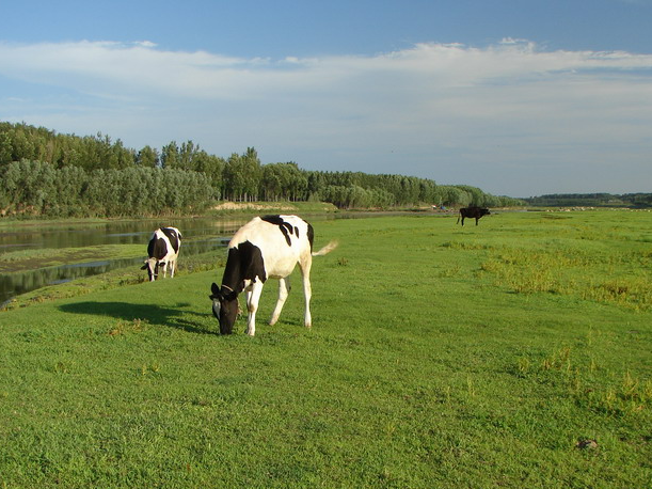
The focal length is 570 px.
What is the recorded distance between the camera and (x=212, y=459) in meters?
6.34

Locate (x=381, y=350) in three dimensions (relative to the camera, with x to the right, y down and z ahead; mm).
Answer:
(1064, 2031, 10742)

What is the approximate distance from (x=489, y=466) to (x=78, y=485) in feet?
14.0

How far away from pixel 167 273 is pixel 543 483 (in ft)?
85.4

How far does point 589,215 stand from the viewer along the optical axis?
71.5 meters

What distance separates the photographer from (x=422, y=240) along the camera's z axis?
3757 cm

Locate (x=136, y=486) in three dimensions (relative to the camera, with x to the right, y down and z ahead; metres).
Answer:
(-1.91, 2.44, 5.81)

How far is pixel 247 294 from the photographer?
1278 centimetres

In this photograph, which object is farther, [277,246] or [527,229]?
[527,229]

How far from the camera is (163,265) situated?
30.1 m

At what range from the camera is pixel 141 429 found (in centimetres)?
716

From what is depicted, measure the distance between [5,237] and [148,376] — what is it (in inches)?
2297

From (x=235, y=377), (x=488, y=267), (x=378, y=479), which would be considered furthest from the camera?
(x=488, y=267)

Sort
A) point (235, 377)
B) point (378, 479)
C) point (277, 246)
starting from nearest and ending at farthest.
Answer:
point (378, 479), point (235, 377), point (277, 246)

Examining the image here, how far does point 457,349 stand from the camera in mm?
10724

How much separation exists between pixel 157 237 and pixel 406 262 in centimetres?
1224

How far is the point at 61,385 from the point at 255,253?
15.8 feet

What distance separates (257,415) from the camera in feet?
24.8

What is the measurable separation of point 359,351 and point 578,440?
4794 millimetres

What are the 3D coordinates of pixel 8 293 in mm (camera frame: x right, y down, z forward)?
(-15055, 2337, 28087)

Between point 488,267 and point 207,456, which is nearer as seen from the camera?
point 207,456

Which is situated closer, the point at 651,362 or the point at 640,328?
the point at 651,362

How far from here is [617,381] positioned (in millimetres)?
8568
